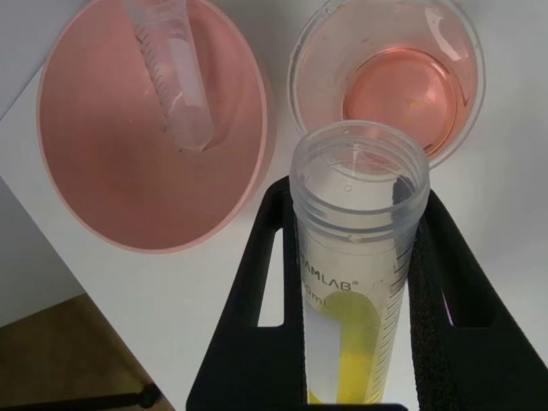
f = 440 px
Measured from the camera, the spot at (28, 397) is 60 in away.
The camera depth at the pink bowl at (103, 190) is 12 in.
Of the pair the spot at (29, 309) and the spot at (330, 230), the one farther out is the spot at (29, 309).
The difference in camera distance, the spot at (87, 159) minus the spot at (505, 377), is 9 in.
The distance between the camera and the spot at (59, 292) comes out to 33 in.
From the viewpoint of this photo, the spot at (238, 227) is 13 in away.
